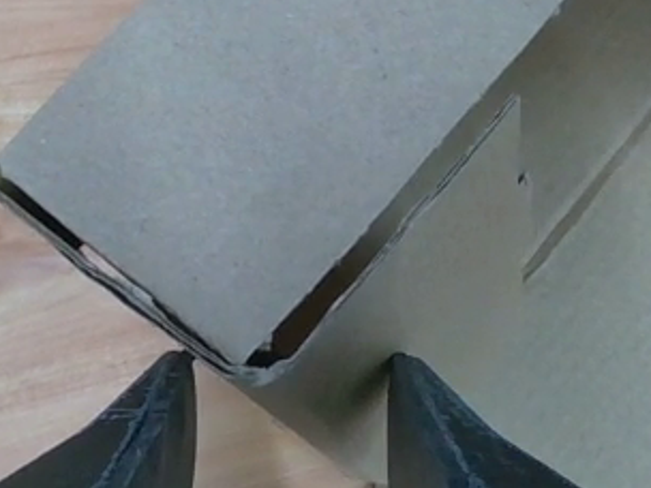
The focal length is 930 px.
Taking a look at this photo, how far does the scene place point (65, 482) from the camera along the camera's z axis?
9.0 centimetres

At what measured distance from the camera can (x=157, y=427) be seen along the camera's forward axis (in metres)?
0.11

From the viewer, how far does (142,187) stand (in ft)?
0.44

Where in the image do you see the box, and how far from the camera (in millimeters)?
[294, 108], 134 millimeters

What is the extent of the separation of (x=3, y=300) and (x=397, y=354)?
4.07 inches

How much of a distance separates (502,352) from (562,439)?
0.02 metres

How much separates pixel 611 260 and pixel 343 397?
3.77 inches

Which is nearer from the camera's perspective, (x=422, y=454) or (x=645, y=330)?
(x=422, y=454)

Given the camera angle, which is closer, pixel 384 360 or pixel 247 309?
pixel 247 309

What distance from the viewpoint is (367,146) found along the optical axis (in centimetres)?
13.1

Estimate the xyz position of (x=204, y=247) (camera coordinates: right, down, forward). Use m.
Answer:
(-0.017, 0.001, 0.131)

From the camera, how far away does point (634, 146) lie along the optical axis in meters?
0.23

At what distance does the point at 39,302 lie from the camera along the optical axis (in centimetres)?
21.0

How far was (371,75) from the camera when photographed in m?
0.13

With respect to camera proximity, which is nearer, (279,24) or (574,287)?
(279,24)

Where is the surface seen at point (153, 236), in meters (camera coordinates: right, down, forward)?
(-0.025, -0.001, 0.132)

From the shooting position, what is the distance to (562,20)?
0.23 metres

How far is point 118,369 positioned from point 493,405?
86mm
